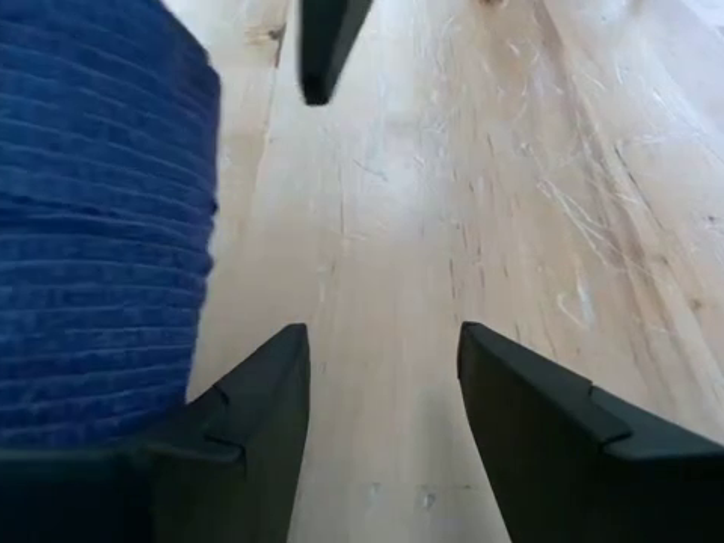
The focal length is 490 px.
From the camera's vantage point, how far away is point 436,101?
0.197m

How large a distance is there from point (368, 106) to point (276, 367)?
0.450 feet

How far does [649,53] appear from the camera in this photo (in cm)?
23.8

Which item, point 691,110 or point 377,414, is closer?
point 377,414

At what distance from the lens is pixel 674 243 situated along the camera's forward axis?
6.33 inches

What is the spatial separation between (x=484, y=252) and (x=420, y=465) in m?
0.068

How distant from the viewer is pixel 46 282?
54 mm

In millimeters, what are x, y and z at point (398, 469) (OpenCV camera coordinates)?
(8, 44, 109)

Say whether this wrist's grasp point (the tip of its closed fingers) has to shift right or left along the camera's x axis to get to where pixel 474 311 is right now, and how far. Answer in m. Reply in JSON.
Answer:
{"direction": "right", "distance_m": 0.025}

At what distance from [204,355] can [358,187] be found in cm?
7.5

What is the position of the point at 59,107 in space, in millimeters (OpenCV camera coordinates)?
(-36, -20, 57)

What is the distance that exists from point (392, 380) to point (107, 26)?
9.3cm

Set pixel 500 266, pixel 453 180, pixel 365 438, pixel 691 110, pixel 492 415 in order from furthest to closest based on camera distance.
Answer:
pixel 691 110 → pixel 453 180 → pixel 500 266 → pixel 365 438 → pixel 492 415

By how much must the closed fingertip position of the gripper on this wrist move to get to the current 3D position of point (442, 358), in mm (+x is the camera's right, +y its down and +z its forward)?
(15, 5, 17)

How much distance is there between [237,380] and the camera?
0.076 meters

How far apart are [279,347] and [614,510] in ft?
0.186

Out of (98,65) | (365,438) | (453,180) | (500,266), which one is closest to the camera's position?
(98,65)

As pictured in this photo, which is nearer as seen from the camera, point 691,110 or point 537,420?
point 537,420

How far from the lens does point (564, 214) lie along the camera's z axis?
0.164 m

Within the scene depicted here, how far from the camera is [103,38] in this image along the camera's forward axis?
0.061 m

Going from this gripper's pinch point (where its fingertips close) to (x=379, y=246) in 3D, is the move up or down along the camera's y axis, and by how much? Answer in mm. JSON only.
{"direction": "up", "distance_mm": 25}

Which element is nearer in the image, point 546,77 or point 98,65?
point 98,65

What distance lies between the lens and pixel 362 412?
116mm

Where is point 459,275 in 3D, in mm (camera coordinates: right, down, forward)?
(28, 1, 144)

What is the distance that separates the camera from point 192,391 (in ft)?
0.374

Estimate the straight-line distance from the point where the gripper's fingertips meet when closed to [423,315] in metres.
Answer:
0.028

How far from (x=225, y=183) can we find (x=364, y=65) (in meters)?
0.091
